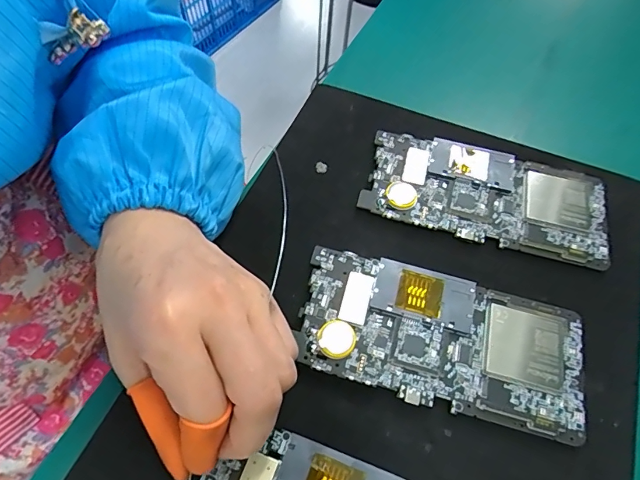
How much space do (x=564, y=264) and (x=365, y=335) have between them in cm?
13.0

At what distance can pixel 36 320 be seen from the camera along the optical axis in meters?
0.28

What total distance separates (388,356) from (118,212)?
15.8 cm

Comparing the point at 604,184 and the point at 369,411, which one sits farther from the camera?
the point at 604,184

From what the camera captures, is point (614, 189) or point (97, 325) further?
point (97, 325)

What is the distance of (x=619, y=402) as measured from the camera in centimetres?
21.7

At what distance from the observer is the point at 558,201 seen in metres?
0.27

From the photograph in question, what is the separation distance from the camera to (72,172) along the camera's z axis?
219 mm

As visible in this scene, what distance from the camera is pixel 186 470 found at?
0.610ft

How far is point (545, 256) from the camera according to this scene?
0.26 metres

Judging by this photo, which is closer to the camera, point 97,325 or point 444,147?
point 444,147

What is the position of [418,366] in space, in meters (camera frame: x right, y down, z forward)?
(0.051, 0.066, 0.224)

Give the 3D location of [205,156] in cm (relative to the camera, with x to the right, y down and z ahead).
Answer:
(-6.4, -4.6, 23.8)

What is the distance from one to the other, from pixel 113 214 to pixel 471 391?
0.667 ft

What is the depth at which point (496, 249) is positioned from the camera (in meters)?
0.26

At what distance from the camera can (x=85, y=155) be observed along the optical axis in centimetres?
21.5

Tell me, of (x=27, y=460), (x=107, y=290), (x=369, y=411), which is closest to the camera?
(x=107, y=290)

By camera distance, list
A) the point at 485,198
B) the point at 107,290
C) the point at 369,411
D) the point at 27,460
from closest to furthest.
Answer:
the point at 107,290
the point at 369,411
the point at 485,198
the point at 27,460

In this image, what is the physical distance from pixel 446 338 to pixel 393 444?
0.06 meters

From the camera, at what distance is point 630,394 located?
219 mm

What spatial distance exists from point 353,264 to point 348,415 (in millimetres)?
83

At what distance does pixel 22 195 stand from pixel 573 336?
0.33 meters

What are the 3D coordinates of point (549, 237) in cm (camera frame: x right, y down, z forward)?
(14.1, -0.2, 26.4)
